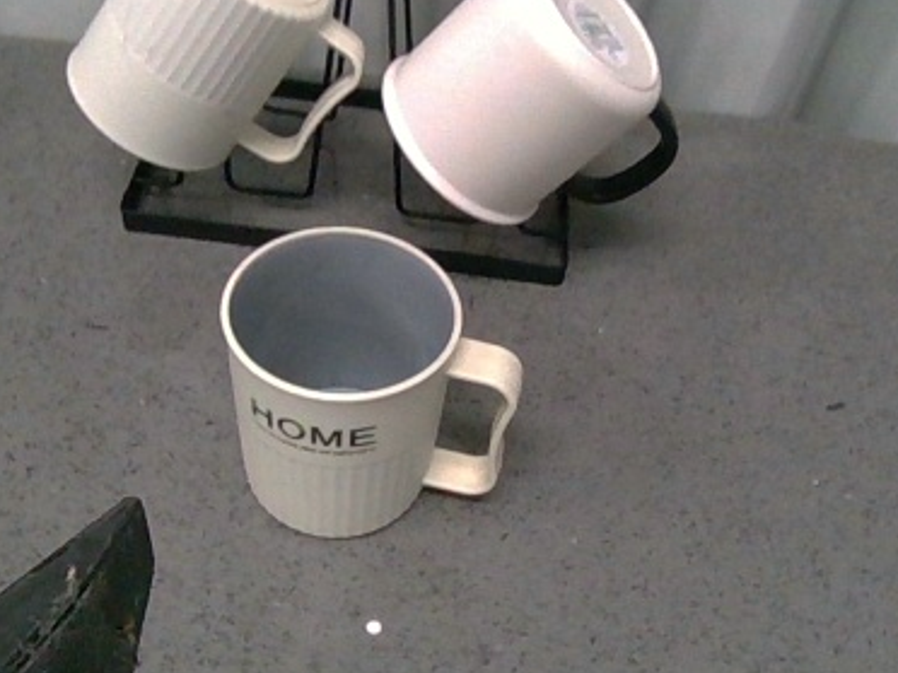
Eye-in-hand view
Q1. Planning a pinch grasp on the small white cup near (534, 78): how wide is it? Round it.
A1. 0.12 m

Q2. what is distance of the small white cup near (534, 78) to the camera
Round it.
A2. 0.38 m

